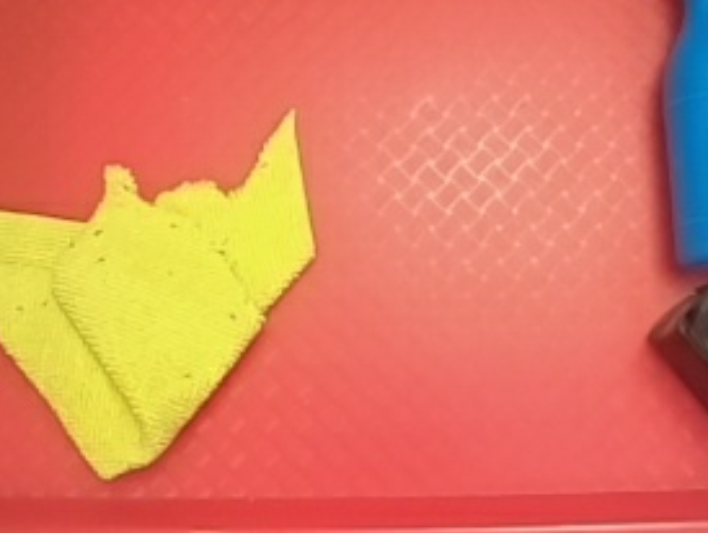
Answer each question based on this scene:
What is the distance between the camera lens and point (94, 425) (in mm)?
293

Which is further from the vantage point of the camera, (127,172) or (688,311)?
(127,172)

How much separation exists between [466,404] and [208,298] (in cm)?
9.4

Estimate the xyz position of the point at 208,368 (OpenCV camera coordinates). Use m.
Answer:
(-0.049, 0.034, 0.287)

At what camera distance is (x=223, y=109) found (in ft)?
1.014

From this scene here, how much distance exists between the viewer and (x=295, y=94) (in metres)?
0.308

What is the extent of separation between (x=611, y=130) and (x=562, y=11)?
48 mm

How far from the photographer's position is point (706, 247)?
26.5cm

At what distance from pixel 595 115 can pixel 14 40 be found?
21.3cm

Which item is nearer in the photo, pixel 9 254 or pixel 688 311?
pixel 688 311

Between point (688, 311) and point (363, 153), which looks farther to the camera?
point (363, 153)

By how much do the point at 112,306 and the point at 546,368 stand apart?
0.148 metres

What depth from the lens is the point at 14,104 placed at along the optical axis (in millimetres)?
315

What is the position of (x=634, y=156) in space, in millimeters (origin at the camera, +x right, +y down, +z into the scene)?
(99, -39, 296)

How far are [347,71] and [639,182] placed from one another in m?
0.111

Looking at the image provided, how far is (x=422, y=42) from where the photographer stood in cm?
30.7

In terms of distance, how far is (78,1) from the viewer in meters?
0.319

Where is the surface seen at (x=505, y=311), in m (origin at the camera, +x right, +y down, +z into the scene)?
(0.052, 0.016, 0.293)

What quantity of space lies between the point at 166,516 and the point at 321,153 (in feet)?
0.437

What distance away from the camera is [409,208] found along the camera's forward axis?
0.300m

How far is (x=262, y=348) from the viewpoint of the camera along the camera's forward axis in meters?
0.297
